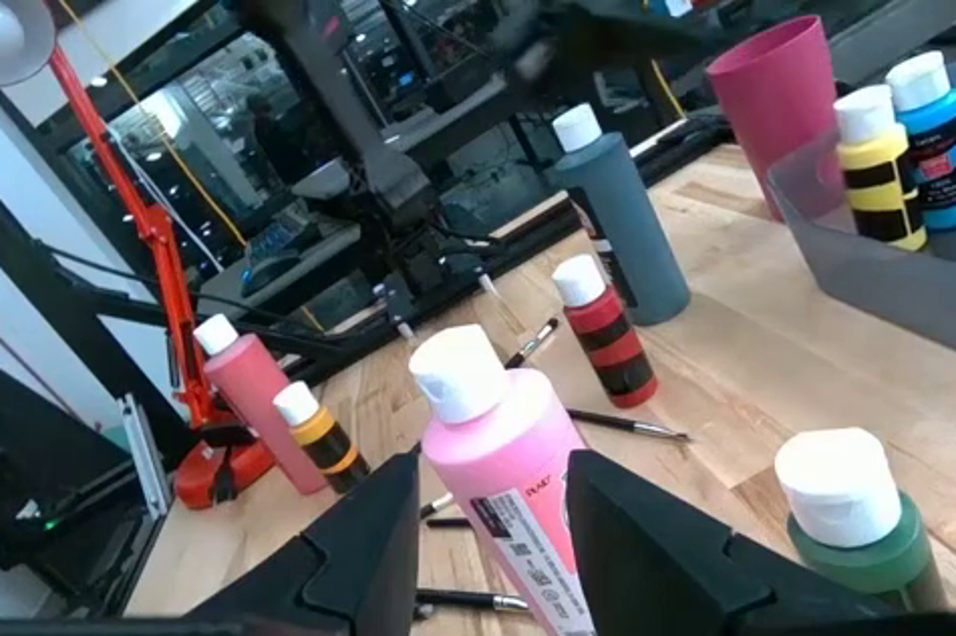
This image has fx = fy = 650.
Question: In this frame rotated by 180 degrees, is the red bottle seen at column 592, row 302 to the left or right of the white cap seen at column 828, row 463?
Answer: right

Question: Panning which way, left or right, would be a mistake if you want the white cap seen at column 828, row 463 centred in the shot?
Answer: left

Question: To move the blue bottle seen at column 954, row 194 farther from the middle of the picture, which way would it have to go, right or left?
Answer: right

Question: If the blue bottle seen at column 954, row 194 were nudged toward the picture's centre line, which way would it travel, right or left?
Answer: left

Question: Does the white cap seen at column 828, row 463 fail to be farther from the lens than the blue bottle seen at column 954, row 194?
Answer: yes

Question: Assuming they are the same real size, which would fill less of this camera's frame, the yellow bottle seen at column 882, row 194 or the white cap seen at column 828, row 463?
Answer: the yellow bottle

